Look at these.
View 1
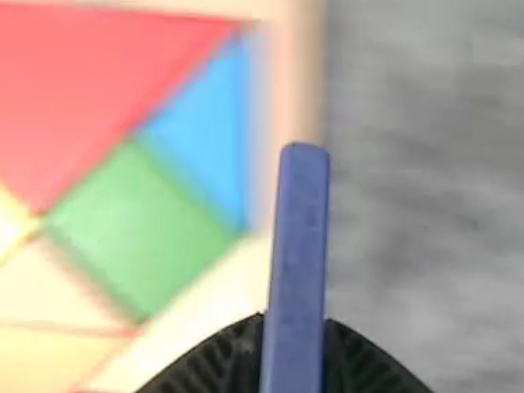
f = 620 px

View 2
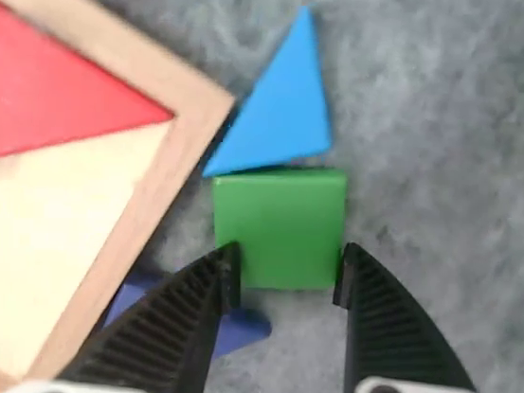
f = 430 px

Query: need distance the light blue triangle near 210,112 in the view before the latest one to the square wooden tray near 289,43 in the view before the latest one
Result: 0.9 inches.
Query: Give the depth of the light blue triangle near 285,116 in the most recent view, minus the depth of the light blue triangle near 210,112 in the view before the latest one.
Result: -1.3 inches.
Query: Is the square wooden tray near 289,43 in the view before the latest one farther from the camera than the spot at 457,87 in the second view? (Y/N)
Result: Y.
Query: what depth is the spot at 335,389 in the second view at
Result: 6.0 inches.
